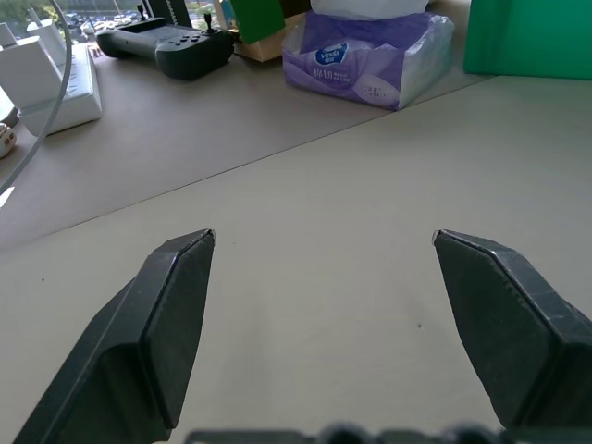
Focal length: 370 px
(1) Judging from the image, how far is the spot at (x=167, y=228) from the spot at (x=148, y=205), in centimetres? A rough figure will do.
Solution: 3
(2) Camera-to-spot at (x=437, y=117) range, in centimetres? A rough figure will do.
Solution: 26
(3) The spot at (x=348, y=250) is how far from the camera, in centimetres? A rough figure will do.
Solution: 18
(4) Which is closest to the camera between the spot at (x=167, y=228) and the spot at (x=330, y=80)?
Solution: spot at (x=167, y=228)
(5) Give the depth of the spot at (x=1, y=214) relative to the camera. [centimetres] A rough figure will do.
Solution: 27
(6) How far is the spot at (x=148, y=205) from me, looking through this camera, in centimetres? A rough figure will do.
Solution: 24
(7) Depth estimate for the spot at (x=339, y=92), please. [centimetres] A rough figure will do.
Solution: 30
